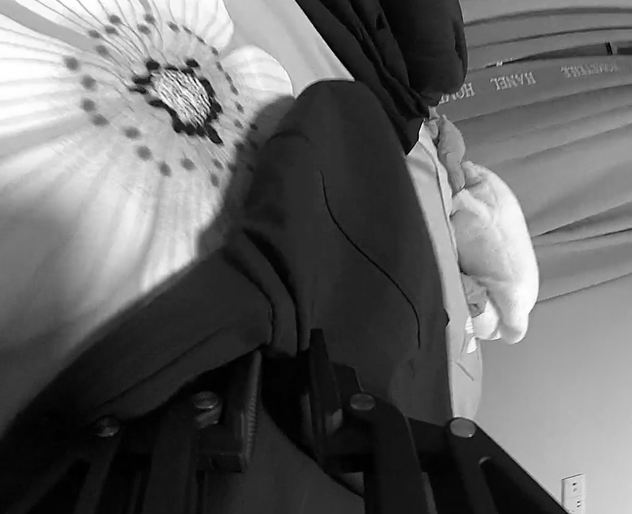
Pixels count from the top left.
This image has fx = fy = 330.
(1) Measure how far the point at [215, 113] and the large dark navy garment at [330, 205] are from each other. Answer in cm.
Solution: approx. 7.3 cm
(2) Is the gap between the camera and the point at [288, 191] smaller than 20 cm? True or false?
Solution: true
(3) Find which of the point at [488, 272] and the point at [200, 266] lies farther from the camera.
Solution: the point at [488, 272]
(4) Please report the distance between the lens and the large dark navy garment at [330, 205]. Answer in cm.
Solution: approx. 16.6 cm
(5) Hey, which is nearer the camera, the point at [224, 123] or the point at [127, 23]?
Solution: the point at [127, 23]
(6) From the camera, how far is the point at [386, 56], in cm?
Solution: approx. 33.5 cm
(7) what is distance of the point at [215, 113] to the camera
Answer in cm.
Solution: approx. 13.8 cm
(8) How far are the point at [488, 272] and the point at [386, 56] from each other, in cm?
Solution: approx. 53.1 cm
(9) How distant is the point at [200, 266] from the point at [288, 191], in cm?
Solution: approx. 5.0 cm
